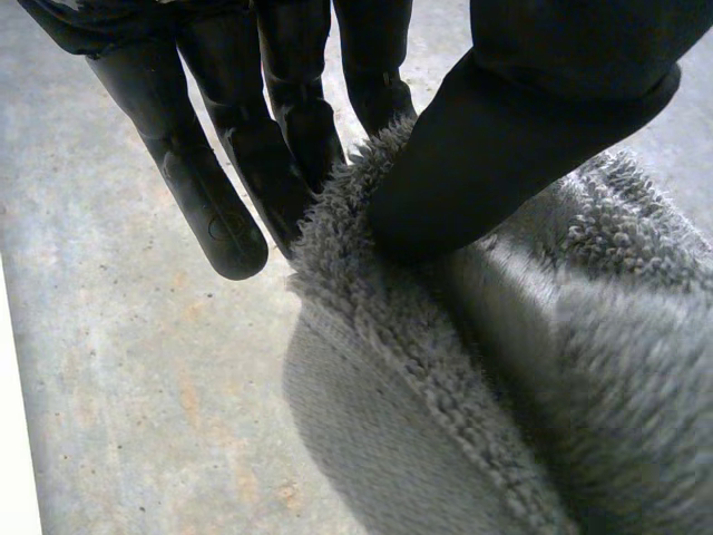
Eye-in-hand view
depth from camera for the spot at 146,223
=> Roughly 0.757 metres from the viewpoint.
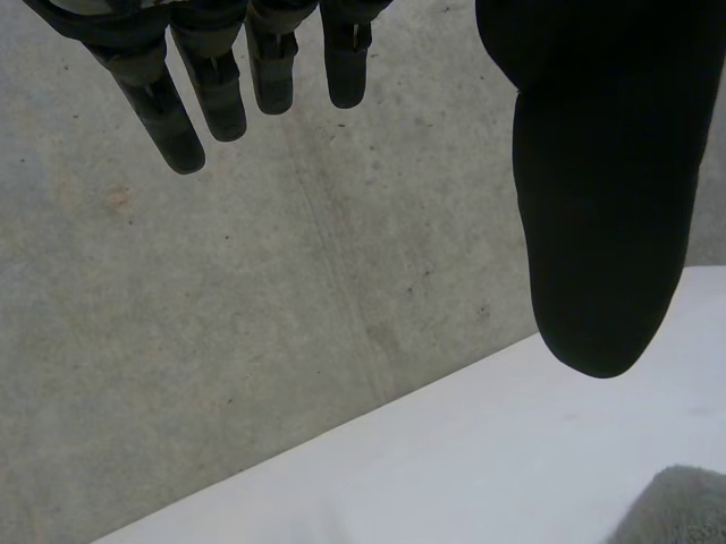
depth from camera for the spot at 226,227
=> Roughly 0.621 metres from the viewpoint.
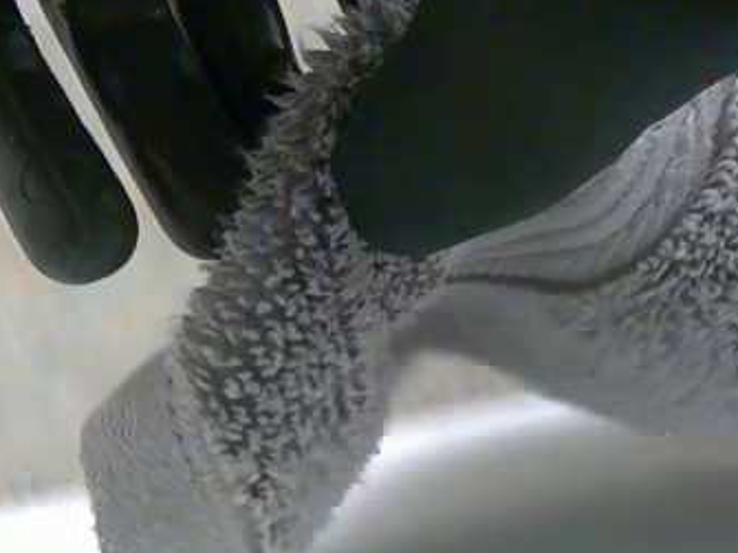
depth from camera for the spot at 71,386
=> Roughly 0.568 metres from the viewpoint.
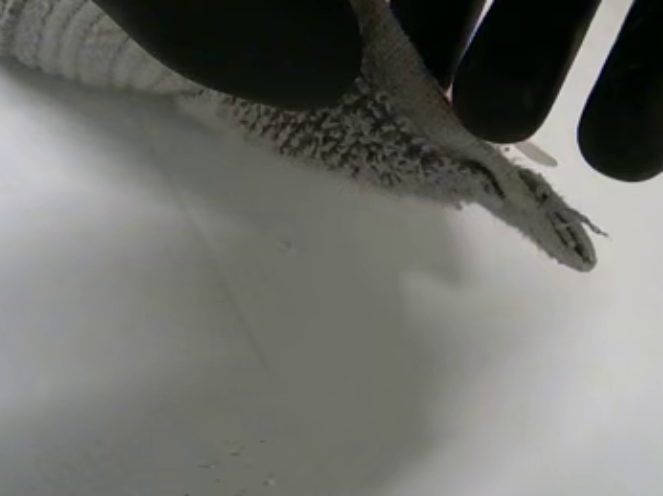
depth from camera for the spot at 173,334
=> Roughly 0.164 metres from the viewpoint.
